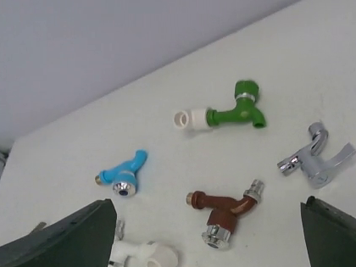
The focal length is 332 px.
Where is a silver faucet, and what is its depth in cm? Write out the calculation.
Location: (319, 158)
Endpoints: (303, 147), (335, 175)
Apparent span = √((335 - 303)² + (175 - 147)²) = 43 px
Physical span ≈ 5.4 cm
Distance = focal length · physical span / apparent span = 332 · 5.4 / 43 = 41.7 cm
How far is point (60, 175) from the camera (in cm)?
72.0
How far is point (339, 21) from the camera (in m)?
0.53
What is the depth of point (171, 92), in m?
0.67
